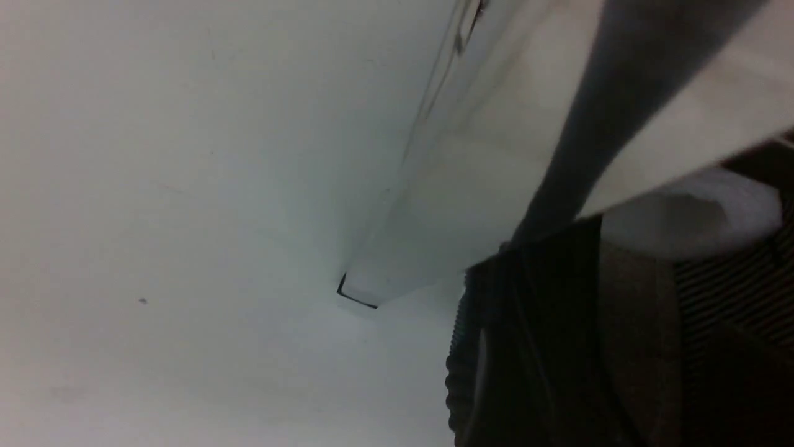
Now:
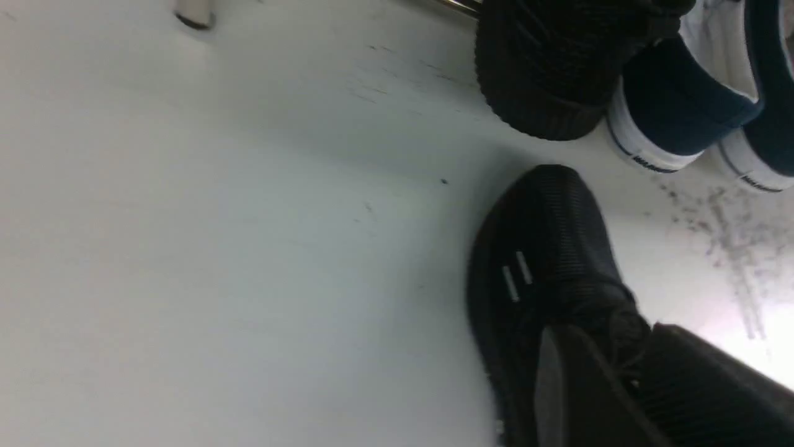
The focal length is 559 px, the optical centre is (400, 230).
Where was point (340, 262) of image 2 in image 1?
out of view
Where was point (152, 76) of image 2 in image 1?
[301, 354]
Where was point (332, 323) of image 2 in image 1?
out of view
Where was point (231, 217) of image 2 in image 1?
out of view
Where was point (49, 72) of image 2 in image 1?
[182, 357]
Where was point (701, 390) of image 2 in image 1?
on the gripper
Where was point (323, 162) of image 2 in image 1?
out of view
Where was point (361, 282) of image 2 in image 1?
out of view
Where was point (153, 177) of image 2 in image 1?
out of view
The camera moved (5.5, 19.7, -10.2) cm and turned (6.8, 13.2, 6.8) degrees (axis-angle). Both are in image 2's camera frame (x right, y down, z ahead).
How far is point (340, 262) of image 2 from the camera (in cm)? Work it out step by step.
Match in image 1: out of view, so can't triangulate
Estimated depth ≈ 35.7 cm
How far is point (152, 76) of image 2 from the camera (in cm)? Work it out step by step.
Match in image 1: (301, 354)
Lens distortion: small
With the camera's turn undone = (301, 354) rotated by (-6.8, -13.2, -6.8) degrees = (175, 458)
Shift in y = 458 - 76 = 382 px
Pixels from centre = 458 - 230 = 228 px
Depth = (focal length × move down - pixels from centre × move ahead) / shift = (559 × 19.7 - 228 × (-10.2)) / 382 = (11012.3 - (-2325.6)) / 382 = 13337.9 / 382 = 34.9 cm
